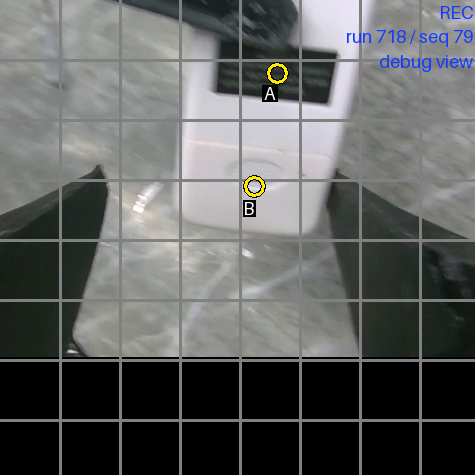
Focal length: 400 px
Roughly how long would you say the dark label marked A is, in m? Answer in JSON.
{"value_m": 0.035}
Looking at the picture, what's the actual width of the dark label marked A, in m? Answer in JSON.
{"value_m": 0.014}
